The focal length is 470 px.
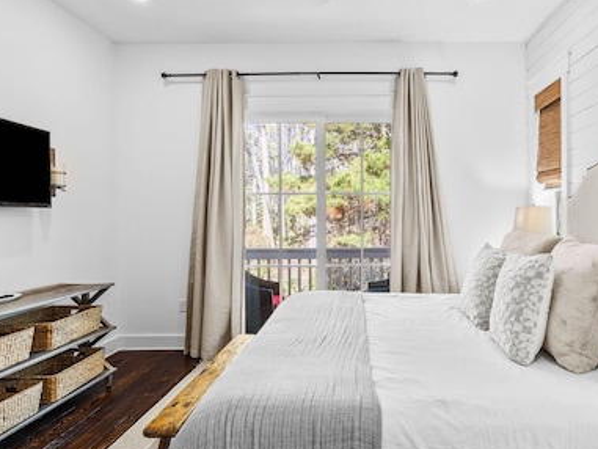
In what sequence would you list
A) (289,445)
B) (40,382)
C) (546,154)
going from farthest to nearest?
(546,154), (40,382), (289,445)

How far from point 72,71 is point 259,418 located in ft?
11.4

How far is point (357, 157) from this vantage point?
413cm

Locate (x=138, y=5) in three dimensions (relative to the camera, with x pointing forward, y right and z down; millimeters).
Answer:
(3575, -1118, -1568)

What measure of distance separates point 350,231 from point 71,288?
214cm

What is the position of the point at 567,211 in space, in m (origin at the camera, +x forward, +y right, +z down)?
(2.72, 1.68, -0.08)

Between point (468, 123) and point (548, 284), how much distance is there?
8.71 feet

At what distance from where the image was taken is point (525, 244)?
2357 millimetres

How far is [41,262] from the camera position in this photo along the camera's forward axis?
11.5 feet

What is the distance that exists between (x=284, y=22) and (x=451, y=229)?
2.17 m

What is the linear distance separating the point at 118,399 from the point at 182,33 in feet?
9.32

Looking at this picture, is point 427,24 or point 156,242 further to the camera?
point 156,242

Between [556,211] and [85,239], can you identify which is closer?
[556,211]

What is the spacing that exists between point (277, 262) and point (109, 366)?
5.04ft

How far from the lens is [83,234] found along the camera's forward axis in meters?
3.97

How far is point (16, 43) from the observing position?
330 centimetres

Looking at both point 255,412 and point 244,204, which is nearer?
point 255,412

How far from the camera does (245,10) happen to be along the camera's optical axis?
11.5 feet

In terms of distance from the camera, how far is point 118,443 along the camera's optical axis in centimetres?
261

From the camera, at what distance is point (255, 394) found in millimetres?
1312

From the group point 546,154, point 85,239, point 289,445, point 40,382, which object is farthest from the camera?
point 85,239

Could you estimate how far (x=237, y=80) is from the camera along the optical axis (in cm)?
411

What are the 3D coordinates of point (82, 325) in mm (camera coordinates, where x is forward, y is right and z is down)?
(3185, -1340, 642)
